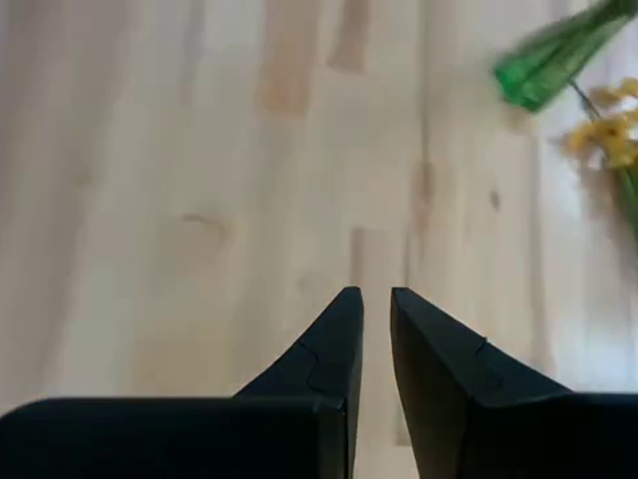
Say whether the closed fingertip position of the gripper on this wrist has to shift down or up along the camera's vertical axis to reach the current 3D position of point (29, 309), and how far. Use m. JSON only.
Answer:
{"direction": "down", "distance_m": 0.024}

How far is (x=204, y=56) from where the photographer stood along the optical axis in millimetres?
327

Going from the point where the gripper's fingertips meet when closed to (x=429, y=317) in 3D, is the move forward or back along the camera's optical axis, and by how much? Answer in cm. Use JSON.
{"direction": "back", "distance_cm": 2.3}

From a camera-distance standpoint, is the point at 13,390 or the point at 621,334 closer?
the point at 13,390

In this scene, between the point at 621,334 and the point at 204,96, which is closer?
the point at 204,96

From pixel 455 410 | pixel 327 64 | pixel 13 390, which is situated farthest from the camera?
pixel 327 64

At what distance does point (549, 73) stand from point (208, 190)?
0.985 ft

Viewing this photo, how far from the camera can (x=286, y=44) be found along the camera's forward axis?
1.134ft

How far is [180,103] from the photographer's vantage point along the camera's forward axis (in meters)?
0.315

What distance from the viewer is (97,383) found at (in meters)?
0.270

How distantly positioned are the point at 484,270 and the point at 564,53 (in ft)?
0.616

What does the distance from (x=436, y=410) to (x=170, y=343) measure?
244 millimetres

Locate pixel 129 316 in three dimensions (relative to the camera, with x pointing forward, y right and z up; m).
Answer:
(0.281, -0.120, -0.049)

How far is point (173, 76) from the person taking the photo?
0.318 meters

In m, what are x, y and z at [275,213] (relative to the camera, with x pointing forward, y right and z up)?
(0.317, -0.031, 0.019)

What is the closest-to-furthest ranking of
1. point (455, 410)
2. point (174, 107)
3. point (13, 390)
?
point (455, 410) → point (13, 390) → point (174, 107)

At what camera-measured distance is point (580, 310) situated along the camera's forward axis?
0.365m

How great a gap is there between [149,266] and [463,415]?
0.264 m

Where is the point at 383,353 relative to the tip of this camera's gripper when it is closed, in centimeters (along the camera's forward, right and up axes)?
(20.8, 3.1, -6.6)

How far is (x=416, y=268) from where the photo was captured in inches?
13.22

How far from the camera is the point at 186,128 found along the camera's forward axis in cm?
31.3

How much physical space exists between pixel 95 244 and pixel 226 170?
9.8 centimetres

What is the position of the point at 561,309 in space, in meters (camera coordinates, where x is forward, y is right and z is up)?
(0.361, 0.211, -0.061)

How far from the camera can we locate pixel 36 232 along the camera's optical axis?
0.277 metres

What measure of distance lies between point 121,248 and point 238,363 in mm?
107

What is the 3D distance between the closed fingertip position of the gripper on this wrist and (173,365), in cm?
21.4
